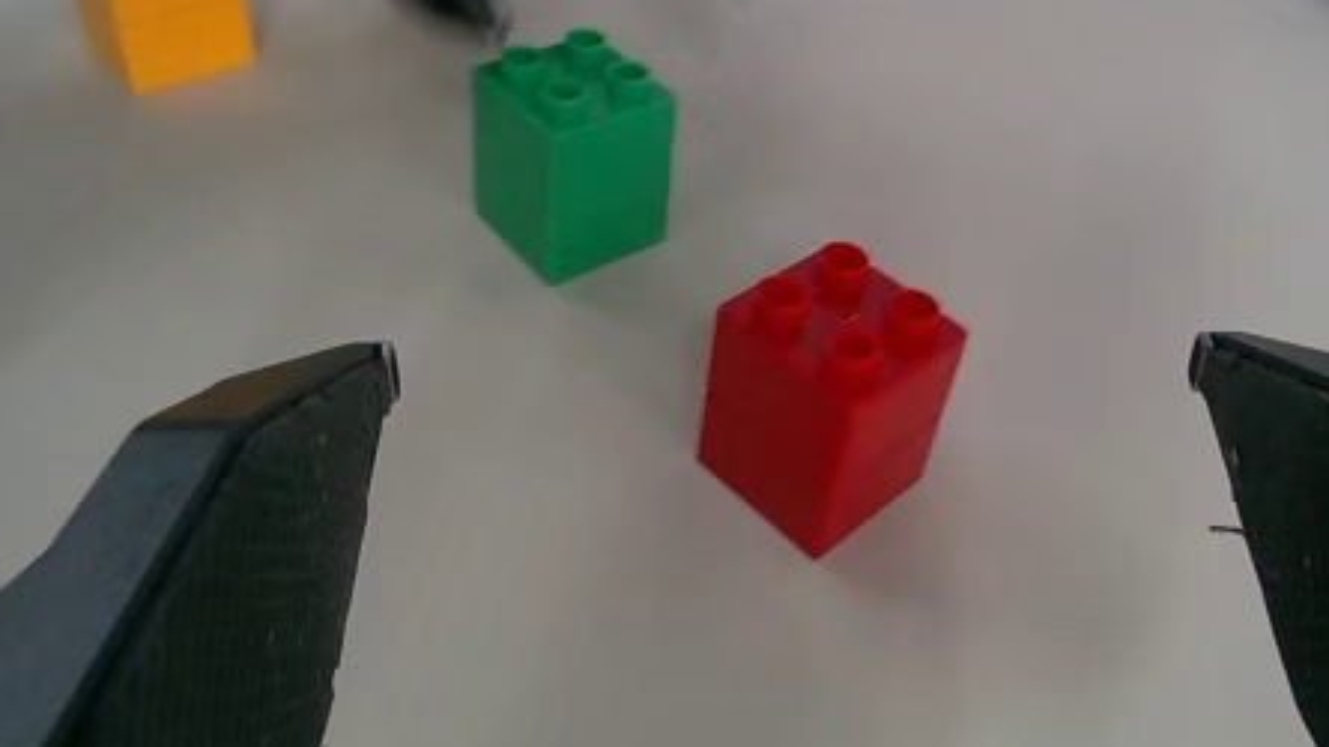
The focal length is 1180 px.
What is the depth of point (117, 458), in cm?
7.2
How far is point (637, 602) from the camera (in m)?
0.197
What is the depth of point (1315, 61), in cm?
38.5
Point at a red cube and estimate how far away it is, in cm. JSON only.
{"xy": [834, 360], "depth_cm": 19.0}
